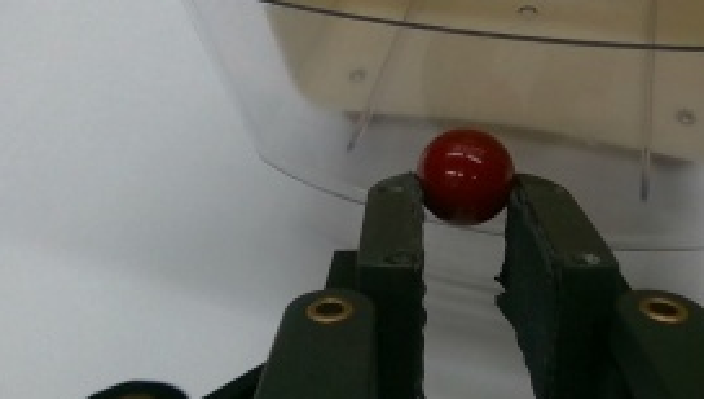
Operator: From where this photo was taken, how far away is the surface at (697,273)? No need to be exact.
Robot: ~14 cm.
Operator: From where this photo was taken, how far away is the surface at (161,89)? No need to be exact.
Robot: ~22 cm.
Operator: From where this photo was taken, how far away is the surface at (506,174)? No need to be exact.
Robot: ~10 cm.
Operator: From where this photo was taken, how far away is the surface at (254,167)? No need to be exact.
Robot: ~19 cm.
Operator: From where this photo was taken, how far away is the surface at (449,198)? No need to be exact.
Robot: ~10 cm.
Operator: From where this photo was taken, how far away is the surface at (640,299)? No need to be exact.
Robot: ~7 cm.
